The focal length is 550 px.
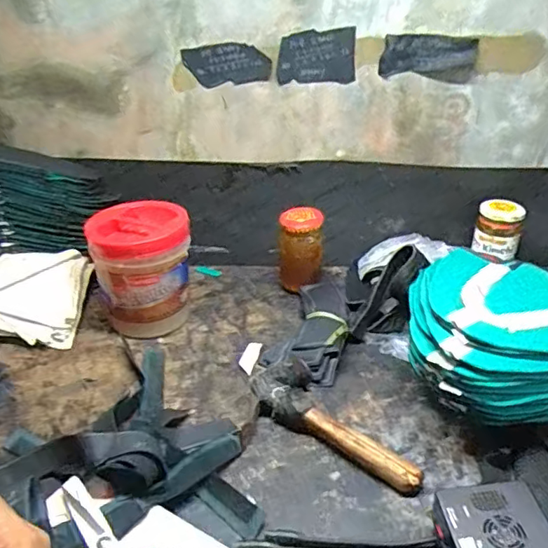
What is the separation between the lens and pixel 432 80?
2.457 feet

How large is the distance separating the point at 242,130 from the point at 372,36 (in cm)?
21.5

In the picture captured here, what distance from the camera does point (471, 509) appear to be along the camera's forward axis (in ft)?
1.419

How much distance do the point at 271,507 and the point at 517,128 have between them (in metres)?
0.622

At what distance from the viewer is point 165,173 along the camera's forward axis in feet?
2.646

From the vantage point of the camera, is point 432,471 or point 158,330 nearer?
point 432,471

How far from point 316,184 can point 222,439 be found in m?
0.428

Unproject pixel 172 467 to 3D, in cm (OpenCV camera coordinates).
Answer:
(-9.2, 17.5, 49.4)

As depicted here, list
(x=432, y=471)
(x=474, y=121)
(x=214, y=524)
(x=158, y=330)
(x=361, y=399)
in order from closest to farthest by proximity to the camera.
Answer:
(x=214, y=524), (x=432, y=471), (x=361, y=399), (x=158, y=330), (x=474, y=121)

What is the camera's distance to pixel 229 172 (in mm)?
802

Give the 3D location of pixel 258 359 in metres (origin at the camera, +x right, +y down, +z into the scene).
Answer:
(-0.018, 0.103, 0.653)

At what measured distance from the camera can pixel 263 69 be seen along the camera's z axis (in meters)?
0.740

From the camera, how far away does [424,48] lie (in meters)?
0.725

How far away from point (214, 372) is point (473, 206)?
462mm

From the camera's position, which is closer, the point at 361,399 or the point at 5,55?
the point at 361,399

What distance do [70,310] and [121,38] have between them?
0.362 metres

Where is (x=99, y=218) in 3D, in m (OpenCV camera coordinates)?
(-0.213, -0.067, 0.669)

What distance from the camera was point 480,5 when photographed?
0.698m

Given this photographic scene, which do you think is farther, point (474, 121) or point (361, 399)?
point (474, 121)

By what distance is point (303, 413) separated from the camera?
1.810ft

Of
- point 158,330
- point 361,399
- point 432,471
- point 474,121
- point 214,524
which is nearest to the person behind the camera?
point 214,524

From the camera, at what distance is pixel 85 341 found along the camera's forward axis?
2.222 feet

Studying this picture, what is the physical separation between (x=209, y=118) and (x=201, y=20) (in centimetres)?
12.7
